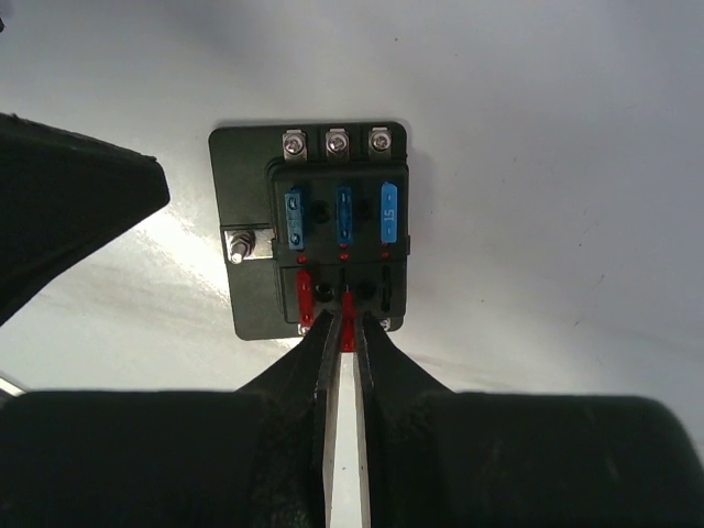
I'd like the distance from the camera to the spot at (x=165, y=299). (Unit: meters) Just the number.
0.178
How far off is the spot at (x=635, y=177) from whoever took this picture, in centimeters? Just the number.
17.3
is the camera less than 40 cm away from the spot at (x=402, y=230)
yes
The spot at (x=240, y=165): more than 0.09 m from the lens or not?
yes
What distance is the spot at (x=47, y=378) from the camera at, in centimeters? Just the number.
18.9
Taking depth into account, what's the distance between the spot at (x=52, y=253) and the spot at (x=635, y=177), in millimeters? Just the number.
196
